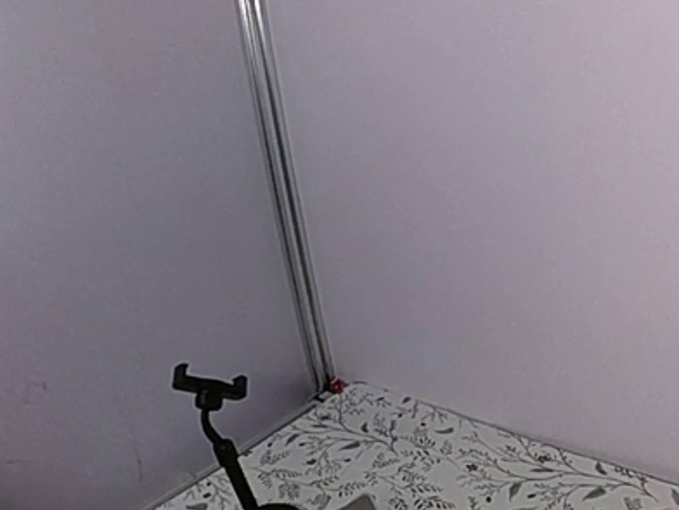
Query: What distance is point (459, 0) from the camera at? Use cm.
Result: roughly 61.0 centimetres
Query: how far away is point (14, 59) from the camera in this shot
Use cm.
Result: roughly 62.0 centimetres
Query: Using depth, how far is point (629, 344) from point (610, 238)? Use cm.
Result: roughly 12.4 centimetres
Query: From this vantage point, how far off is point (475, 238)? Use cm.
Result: roughly 70.8 centimetres
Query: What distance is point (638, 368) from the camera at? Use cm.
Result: roughly 59.5 centimetres
